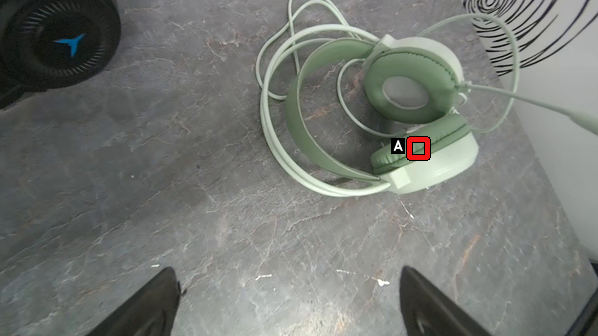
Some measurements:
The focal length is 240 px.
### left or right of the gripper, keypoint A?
right

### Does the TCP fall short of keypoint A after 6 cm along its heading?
yes

